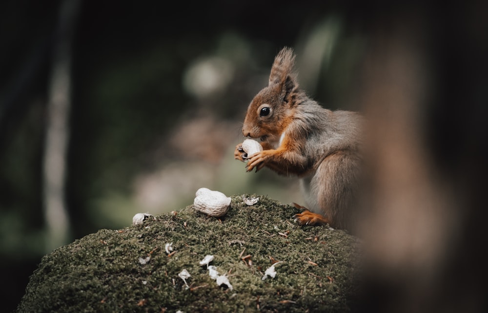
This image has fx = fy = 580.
1. From where this photo was taken, how far away is the squirrel at (306, 144)?
About 0.561 m
2. Camera distance of the white nut at (211, 202)?
About 0.517 m
3. Give the 3D distance separating the squirrel at (306, 144) and the white nut at (211, 202).
About 0.112 m
